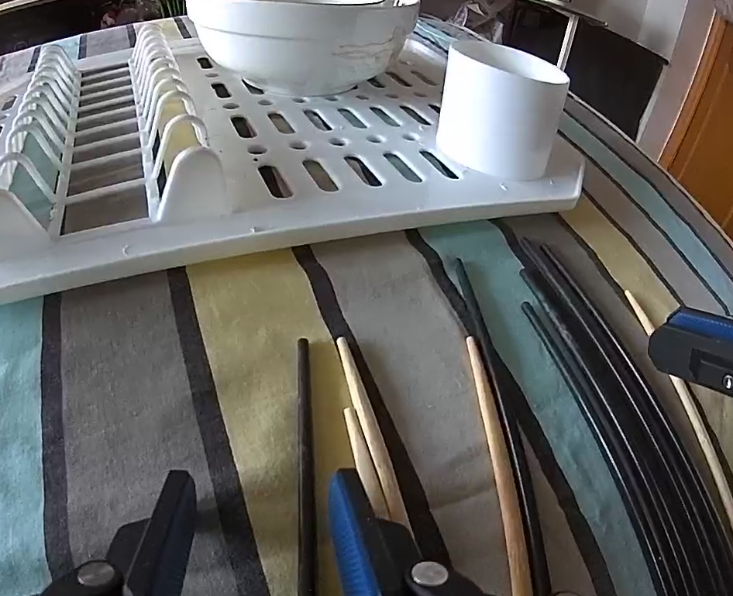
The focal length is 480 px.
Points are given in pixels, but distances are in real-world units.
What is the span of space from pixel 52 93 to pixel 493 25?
1.587 metres

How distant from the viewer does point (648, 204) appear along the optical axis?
310mm

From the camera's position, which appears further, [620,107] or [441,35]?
[620,107]

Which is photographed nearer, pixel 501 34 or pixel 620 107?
pixel 501 34

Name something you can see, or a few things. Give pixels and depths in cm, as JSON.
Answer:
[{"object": "white cup", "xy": [500, 115], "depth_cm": 22.4}, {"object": "white drying rack", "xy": [267, 231], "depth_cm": 17.6}]

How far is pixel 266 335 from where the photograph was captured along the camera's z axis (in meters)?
0.161

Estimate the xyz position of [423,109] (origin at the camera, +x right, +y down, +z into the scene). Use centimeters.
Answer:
(4.3, -12.8, 30.7)

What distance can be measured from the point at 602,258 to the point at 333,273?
15.4 cm

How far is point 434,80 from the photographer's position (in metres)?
0.353

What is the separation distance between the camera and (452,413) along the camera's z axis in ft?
0.505

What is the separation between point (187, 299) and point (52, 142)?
142mm

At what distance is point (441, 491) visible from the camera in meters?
0.134

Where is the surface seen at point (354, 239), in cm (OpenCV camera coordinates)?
(-0.5, -2.5, 20.4)

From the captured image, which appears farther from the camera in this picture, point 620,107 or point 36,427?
point 620,107

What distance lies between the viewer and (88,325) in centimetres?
14.9

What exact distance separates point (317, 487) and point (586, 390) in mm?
114

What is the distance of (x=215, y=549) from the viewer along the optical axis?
0.355 feet

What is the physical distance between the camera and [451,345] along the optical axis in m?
0.174
